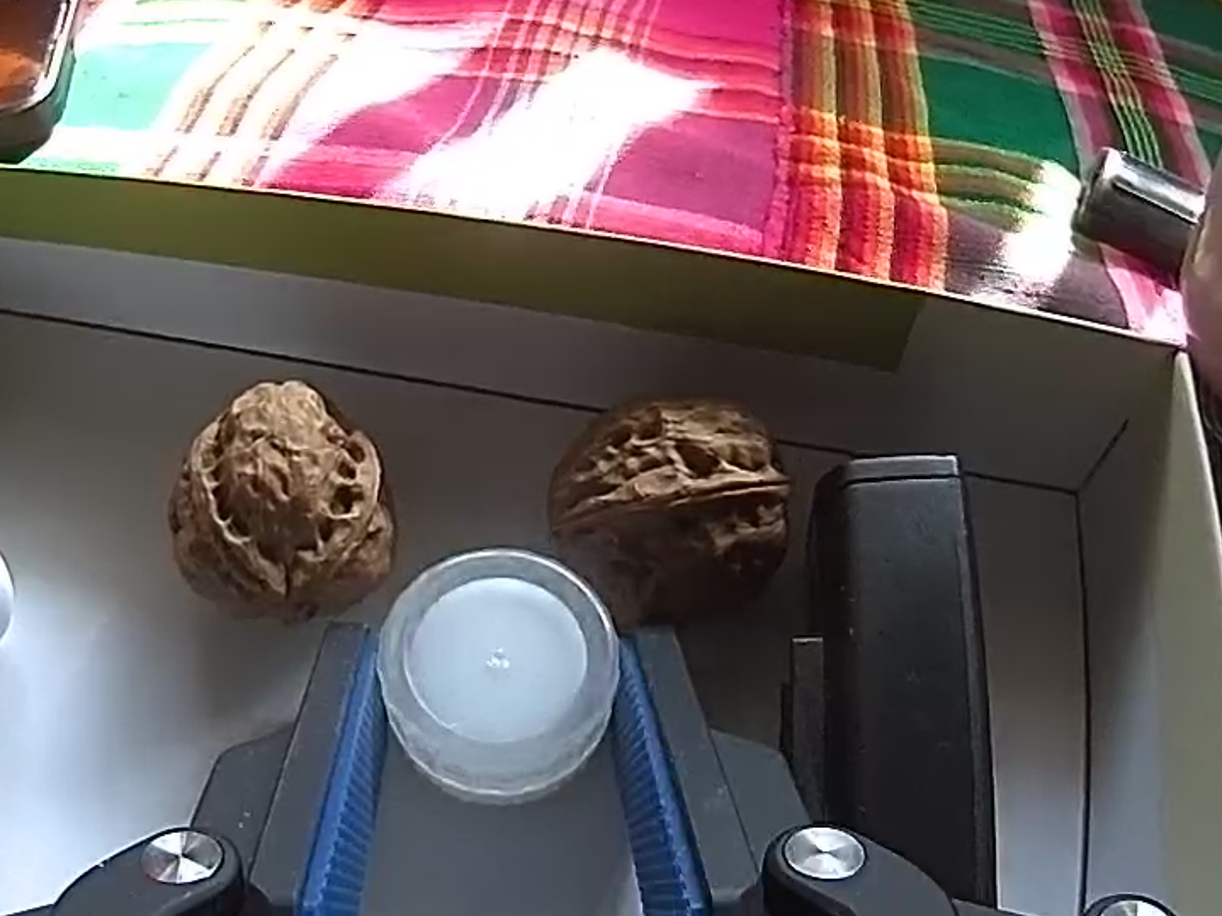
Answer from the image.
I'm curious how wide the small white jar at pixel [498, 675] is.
approx. 2.6 cm
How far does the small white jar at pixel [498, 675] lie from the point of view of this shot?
approx. 11.2 cm
